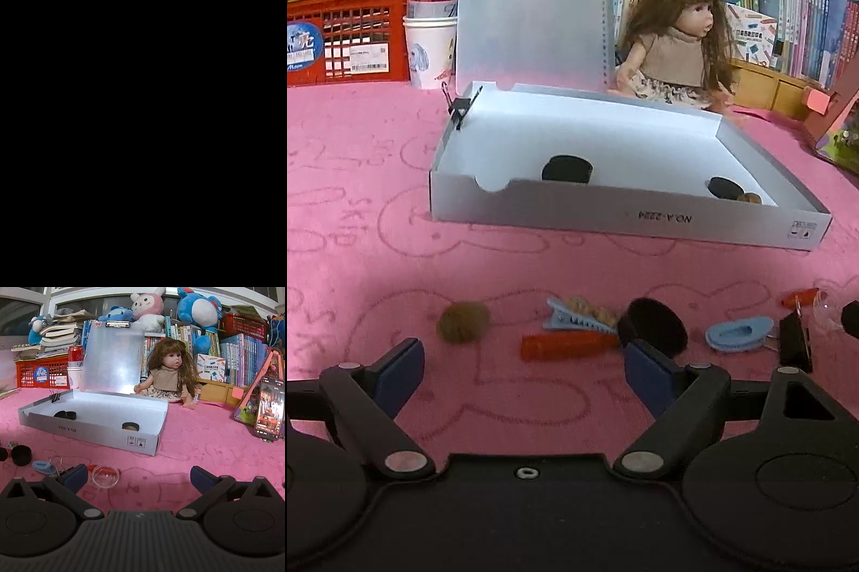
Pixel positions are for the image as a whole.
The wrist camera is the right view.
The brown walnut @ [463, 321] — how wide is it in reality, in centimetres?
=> 2cm
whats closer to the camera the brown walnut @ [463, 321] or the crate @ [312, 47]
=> the brown walnut
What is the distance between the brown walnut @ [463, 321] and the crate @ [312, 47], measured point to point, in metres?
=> 0.54m
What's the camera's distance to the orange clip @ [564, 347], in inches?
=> 7in
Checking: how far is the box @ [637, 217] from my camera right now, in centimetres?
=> 25cm
